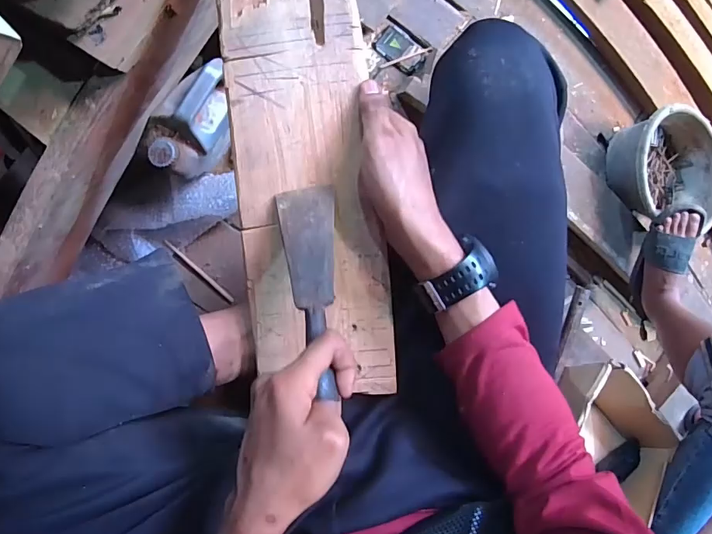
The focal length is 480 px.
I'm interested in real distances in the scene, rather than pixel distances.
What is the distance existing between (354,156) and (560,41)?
846 mm

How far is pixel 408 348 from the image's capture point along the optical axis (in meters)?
0.422

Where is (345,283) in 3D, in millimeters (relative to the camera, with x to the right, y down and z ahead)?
(-9, 14, 391)

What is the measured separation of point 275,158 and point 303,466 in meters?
0.236

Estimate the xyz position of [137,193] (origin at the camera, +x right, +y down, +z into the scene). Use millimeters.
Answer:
(-419, -150, 856)

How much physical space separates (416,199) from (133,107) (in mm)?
396

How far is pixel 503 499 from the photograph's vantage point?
37.9 cm

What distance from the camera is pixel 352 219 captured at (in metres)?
0.380

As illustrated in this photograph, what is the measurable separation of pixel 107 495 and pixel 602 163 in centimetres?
113.3

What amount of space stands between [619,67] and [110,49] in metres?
1.023

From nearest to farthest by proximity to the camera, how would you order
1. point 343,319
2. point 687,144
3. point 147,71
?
point 343,319
point 147,71
point 687,144

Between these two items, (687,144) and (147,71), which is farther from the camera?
(687,144)

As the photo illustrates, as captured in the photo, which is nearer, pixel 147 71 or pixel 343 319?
pixel 343 319

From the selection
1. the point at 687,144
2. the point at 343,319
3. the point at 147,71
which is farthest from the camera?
the point at 687,144

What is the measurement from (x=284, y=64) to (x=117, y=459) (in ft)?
1.122

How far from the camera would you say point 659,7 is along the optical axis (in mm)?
802

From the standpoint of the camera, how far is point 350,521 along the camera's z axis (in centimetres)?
36.4

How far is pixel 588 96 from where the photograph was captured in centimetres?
96.8

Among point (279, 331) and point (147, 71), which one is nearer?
point (279, 331)

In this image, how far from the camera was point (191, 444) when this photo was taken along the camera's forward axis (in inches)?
14.56

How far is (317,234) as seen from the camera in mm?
357

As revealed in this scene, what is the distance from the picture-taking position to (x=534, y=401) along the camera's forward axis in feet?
1.126

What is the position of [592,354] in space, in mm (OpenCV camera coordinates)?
(342, 115, 614)
